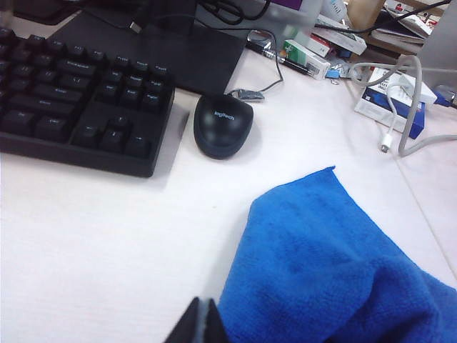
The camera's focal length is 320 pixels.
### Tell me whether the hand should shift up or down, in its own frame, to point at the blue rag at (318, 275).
down

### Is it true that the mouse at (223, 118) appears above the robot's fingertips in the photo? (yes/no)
yes

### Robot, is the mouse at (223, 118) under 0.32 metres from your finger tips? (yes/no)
yes

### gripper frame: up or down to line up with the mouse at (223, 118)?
down

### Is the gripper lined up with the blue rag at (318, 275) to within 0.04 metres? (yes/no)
no

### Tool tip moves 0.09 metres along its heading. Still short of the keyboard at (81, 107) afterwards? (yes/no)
yes

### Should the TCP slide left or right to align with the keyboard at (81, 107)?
left

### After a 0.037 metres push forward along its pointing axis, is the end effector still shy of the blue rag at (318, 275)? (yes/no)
yes

